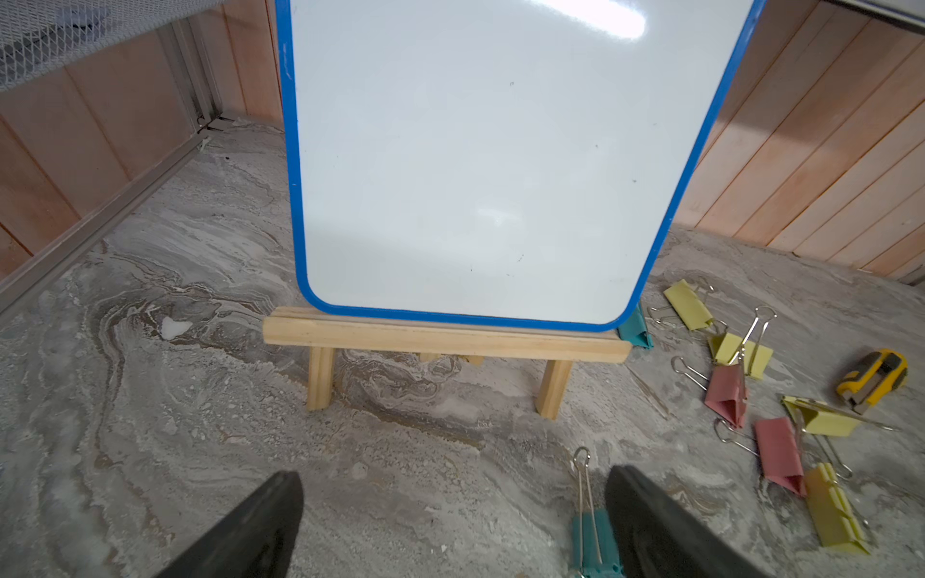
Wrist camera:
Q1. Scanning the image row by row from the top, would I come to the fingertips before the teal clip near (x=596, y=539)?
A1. Yes.

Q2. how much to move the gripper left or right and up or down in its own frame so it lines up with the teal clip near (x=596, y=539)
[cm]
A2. The gripper should go 8.5 centimetres right and 12.1 centimetres down.

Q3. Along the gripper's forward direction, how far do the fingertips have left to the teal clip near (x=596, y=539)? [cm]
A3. Close to 4.8 centimetres.

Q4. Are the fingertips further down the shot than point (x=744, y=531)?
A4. No.

